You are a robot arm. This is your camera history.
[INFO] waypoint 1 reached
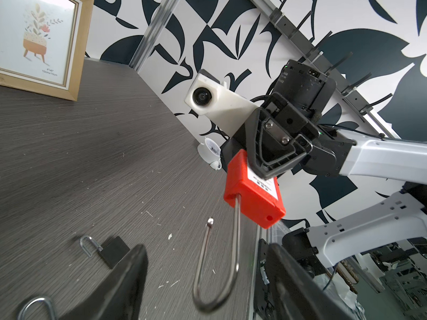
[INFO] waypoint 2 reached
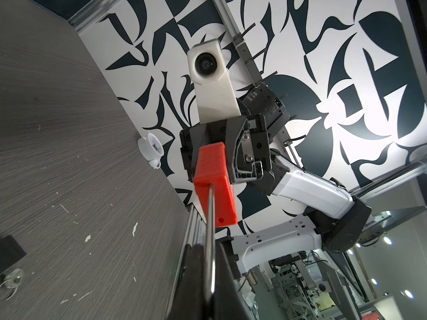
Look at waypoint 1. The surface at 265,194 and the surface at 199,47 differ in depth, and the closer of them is the surface at 265,194.
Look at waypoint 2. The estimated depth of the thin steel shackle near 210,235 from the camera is 8 cm.
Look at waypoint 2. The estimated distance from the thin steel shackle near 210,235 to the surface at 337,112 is 76 cm.
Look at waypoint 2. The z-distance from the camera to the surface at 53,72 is 37 cm.
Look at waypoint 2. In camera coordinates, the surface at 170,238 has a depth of 49 cm.
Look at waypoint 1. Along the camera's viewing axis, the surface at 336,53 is 54 cm out.
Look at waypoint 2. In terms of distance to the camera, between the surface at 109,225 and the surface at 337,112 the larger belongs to the surface at 337,112.
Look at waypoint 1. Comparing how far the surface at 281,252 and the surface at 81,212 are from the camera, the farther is the surface at 81,212.
